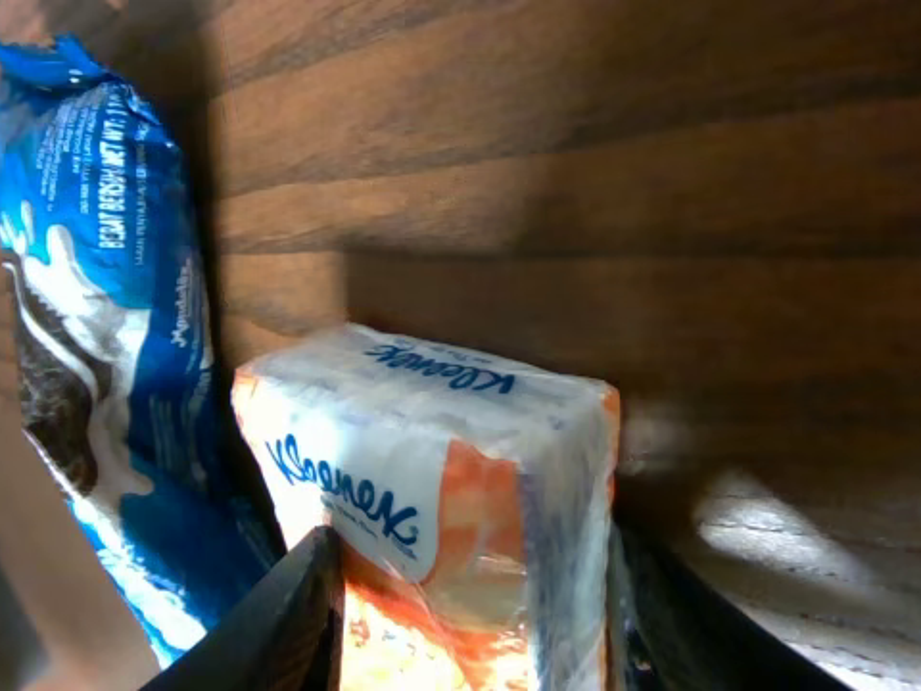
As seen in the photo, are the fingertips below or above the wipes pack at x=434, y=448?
Below

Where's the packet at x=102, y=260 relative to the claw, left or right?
Left

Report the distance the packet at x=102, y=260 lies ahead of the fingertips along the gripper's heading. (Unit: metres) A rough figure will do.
0.03 metres

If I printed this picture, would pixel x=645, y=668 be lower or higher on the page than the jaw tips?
Lower

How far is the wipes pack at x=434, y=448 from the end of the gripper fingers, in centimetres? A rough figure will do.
3 centimetres

